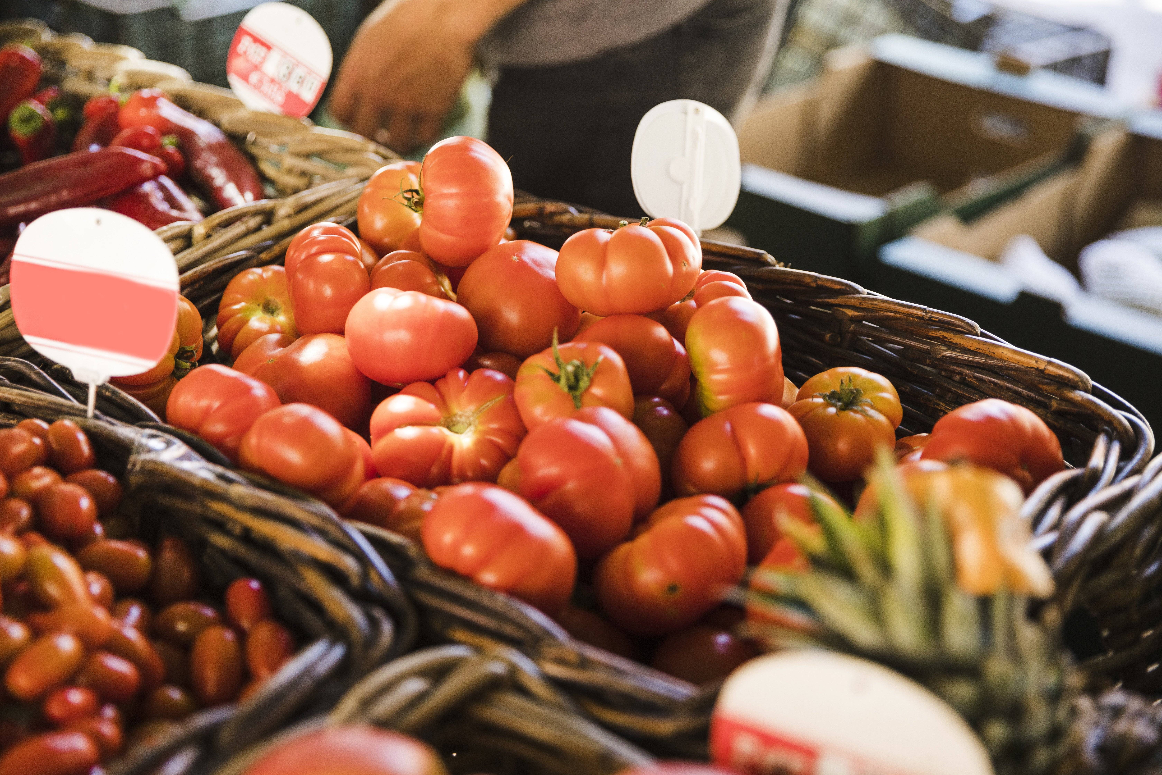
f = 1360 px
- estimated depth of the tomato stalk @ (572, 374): 66.0 centimetres
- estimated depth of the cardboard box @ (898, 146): 183.3 centimetres
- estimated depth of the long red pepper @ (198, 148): 102.6 centimetres
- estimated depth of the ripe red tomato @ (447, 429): 70.3 centimetres
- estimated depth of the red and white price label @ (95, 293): 67.5 centimetres
